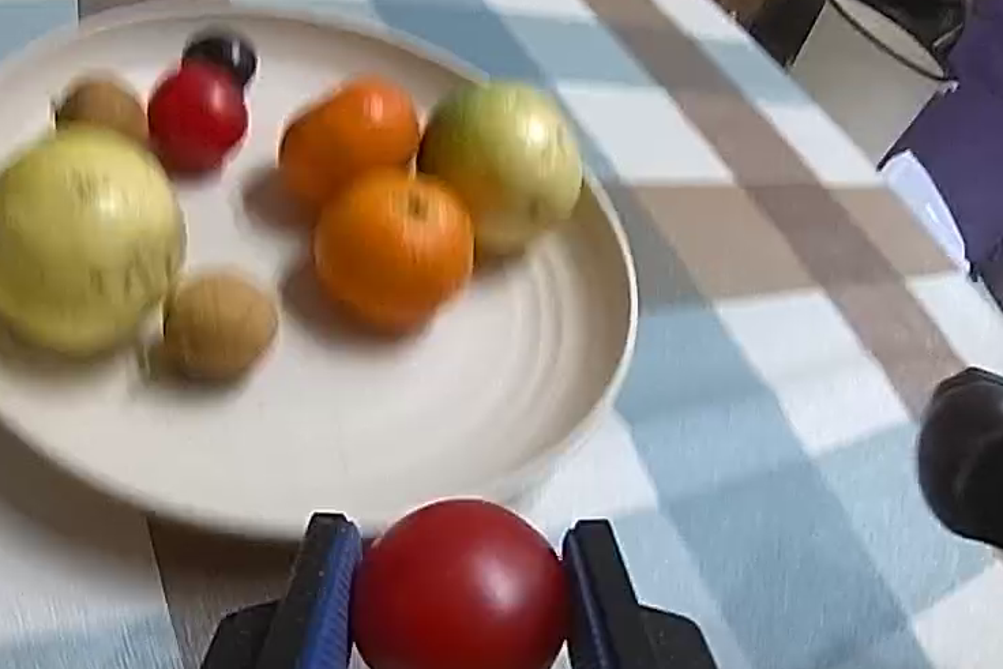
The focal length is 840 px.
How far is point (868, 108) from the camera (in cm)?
129.7
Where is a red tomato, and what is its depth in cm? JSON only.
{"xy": [461, 605], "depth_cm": 10.8}
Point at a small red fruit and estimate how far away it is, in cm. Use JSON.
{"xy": [195, 119], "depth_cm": 24.4}
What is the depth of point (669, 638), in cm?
9.0
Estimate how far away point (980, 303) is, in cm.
39.1
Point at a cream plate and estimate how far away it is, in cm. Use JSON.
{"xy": [454, 412], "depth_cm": 23.0}
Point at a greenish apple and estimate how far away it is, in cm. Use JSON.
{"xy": [503, 162], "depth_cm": 24.5}
